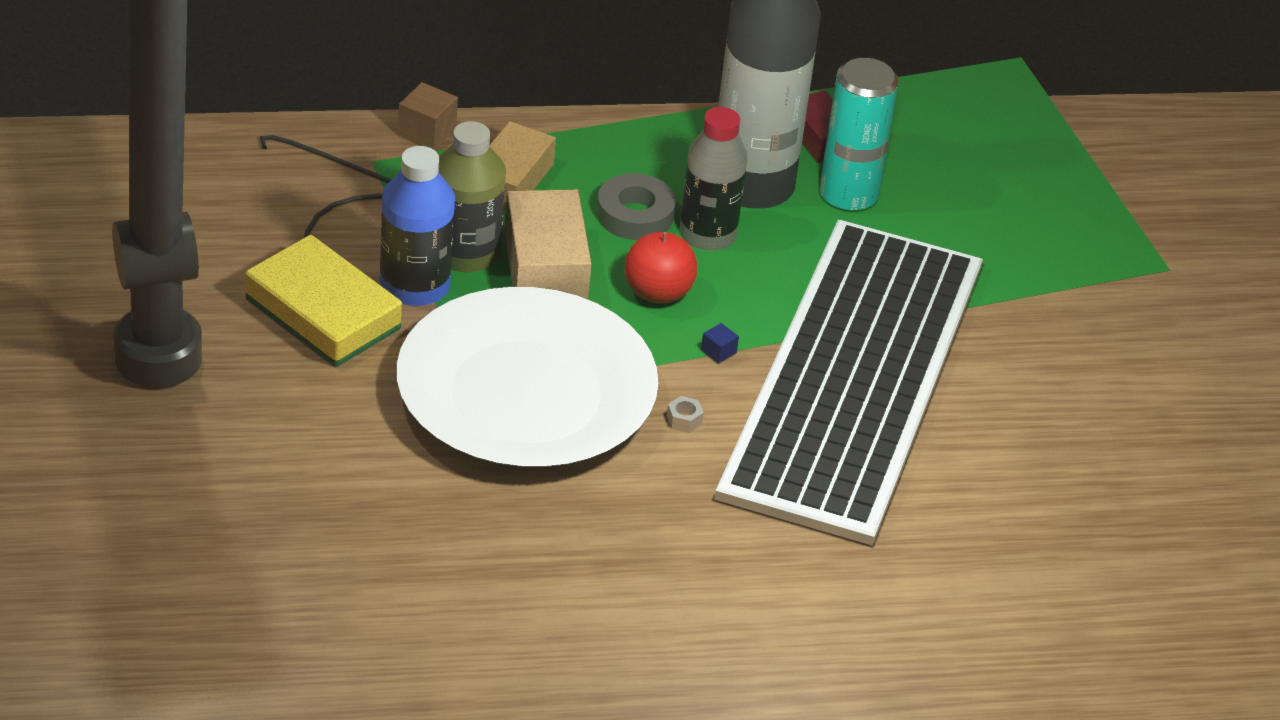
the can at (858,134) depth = 2.72 metres.
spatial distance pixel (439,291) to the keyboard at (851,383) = 0.35 metres.
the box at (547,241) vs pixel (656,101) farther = Pixel (656,101).
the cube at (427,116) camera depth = 2.77 metres.
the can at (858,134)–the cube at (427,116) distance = 0.38 metres.
